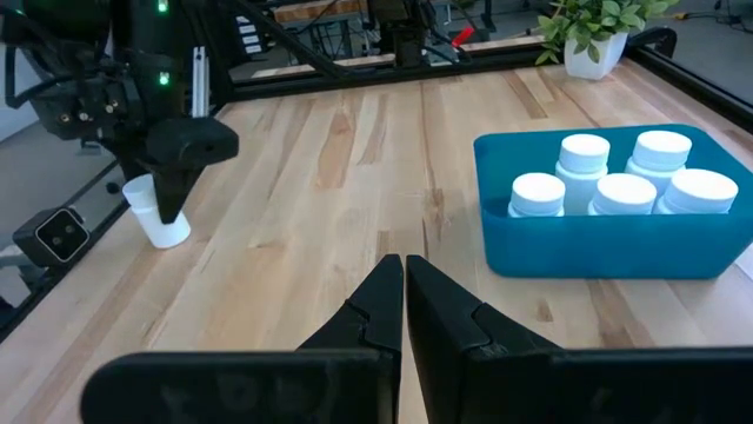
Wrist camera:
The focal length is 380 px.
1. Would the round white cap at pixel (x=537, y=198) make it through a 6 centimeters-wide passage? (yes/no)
Yes.
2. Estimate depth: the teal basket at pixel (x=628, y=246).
26.7 centimeters.
